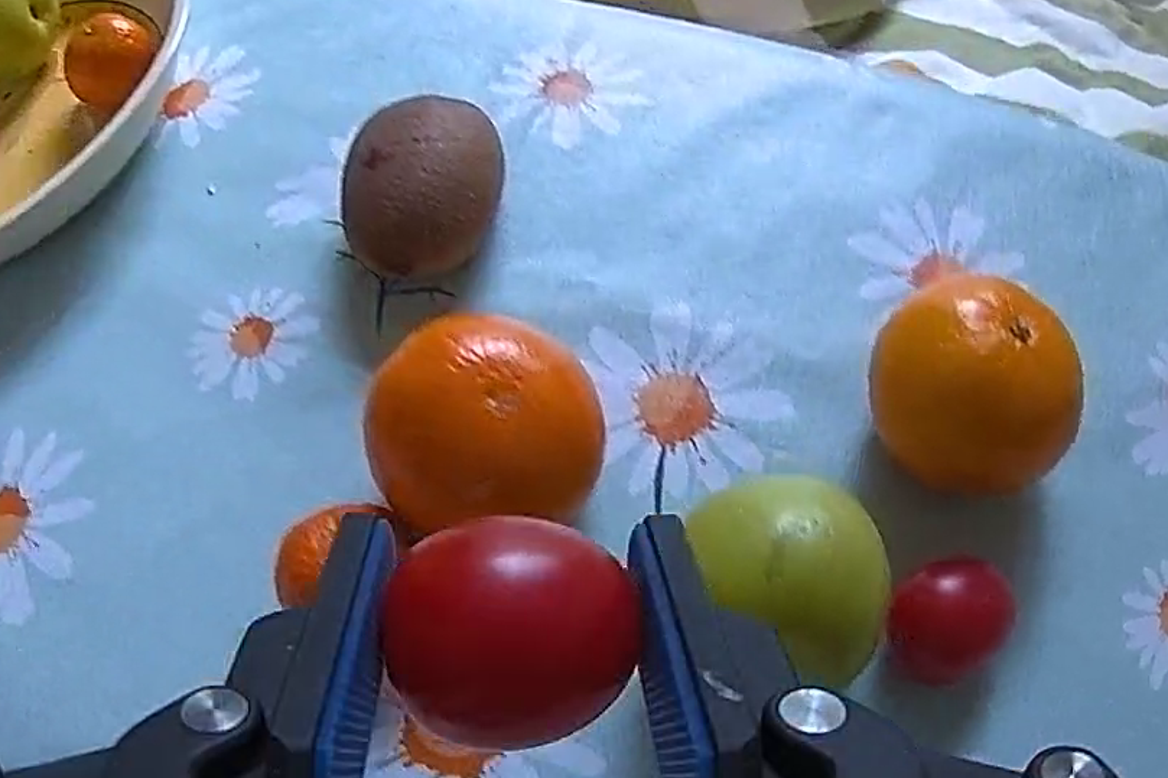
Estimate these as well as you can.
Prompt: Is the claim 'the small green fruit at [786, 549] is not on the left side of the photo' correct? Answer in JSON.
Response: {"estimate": "yes"}

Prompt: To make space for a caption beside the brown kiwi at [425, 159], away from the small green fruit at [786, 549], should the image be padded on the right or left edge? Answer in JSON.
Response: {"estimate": "left"}

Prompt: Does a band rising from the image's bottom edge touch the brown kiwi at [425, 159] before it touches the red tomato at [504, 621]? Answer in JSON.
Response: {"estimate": "no"}

